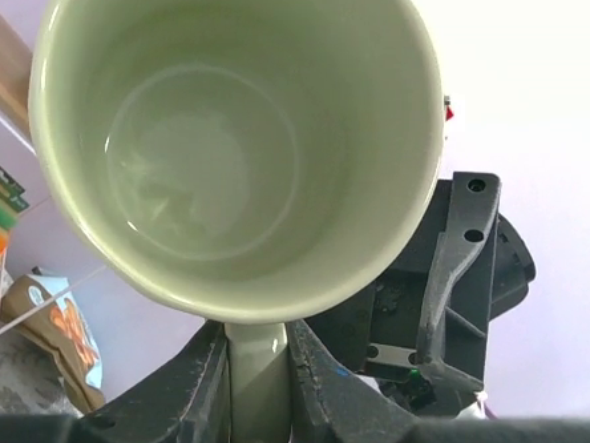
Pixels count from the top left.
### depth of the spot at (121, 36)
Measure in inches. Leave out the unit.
4.8

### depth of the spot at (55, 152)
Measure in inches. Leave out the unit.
3.8

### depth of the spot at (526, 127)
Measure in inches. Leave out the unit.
31.8

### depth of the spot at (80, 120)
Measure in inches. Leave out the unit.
4.7

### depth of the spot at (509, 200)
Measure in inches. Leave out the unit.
32.0

